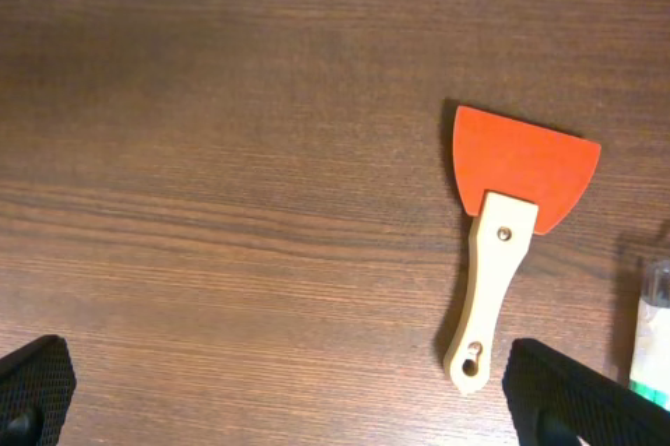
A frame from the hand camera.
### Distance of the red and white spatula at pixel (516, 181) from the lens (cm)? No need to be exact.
30 centimeters

